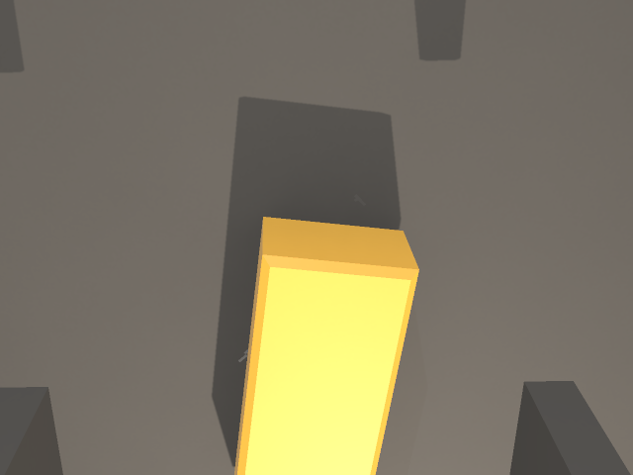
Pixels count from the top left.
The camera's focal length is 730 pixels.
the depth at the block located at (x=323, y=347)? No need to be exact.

Somewhere near 127 millimeters.

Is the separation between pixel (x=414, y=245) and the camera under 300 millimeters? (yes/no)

yes

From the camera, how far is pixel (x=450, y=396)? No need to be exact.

Pixel (x=450, y=396) sits about 157 millimeters away.

